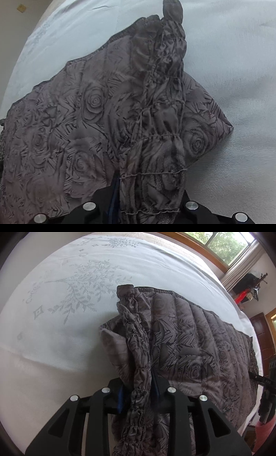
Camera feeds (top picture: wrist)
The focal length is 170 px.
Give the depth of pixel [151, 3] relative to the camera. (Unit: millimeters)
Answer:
It's roughly 223 mm from the lens.
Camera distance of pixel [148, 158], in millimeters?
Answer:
Around 79 mm.
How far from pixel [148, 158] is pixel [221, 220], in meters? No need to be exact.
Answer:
~0.05 m
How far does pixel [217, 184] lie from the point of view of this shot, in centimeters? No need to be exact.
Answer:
Its depth is about 10 cm.
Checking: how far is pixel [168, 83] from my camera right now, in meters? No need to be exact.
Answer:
About 0.09 m.
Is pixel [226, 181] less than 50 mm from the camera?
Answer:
Nope
